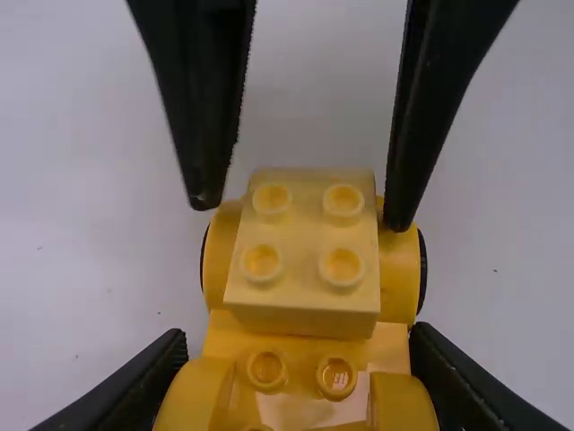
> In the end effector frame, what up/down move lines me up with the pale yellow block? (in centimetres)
A correction of 3.5 cm up.
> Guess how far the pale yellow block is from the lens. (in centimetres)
Somewhere near 8.0 cm.
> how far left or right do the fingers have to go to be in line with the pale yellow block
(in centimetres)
I'd say 0.1 cm to the right.
